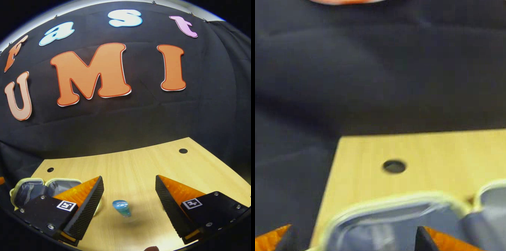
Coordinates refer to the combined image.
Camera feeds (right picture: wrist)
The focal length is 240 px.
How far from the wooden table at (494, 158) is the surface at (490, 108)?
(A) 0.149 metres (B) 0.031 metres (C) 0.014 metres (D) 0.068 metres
A
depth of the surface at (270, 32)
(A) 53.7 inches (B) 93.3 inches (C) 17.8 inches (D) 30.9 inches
C
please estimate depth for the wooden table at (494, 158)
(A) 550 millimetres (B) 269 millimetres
A
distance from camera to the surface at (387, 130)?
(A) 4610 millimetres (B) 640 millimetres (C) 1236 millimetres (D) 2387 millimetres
B
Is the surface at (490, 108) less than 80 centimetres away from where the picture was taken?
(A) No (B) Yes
B
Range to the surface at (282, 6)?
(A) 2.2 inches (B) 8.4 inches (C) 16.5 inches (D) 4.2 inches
C
